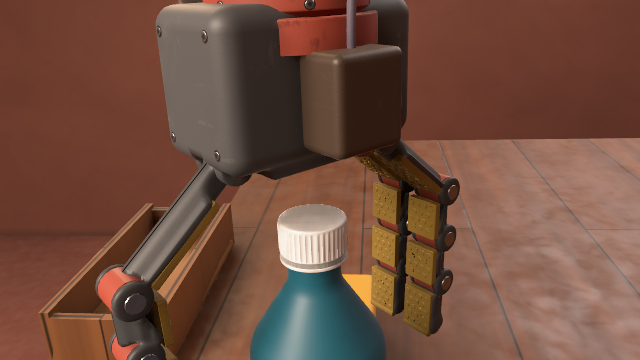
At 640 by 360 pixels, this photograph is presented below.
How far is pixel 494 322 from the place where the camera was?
477 millimetres

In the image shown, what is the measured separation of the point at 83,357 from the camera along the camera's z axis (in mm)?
441

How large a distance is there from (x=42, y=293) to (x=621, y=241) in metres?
2.013

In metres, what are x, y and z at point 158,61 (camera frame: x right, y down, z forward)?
(-0.645, -0.473, 2.174)

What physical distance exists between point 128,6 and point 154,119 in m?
0.451

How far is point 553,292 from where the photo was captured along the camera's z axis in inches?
20.36

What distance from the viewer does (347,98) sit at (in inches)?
7.06

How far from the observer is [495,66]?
2061 millimetres

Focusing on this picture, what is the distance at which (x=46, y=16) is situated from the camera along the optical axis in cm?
215.2

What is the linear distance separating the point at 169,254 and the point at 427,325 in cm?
15.8

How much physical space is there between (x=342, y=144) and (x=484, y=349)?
32.6 cm

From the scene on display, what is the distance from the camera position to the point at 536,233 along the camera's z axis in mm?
633

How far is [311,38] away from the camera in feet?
0.599

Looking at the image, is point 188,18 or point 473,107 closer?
point 188,18

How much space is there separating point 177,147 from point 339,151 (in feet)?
0.227

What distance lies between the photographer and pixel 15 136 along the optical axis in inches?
92.45

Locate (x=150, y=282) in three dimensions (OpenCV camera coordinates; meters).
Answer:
(-0.060, 0.036, 0.192)

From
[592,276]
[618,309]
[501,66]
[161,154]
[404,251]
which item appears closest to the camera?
[404,251]

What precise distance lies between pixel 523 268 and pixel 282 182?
384 millimetres

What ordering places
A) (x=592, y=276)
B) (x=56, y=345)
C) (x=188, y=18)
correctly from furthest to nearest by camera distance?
(x=592, y=276), (x=56, y=345), (x=188, y=18)

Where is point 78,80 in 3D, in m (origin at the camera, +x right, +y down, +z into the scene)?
(-0.990, -0.408, 2.233)

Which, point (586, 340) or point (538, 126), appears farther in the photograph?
point (538, 126)

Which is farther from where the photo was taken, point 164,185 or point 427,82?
point 164,185
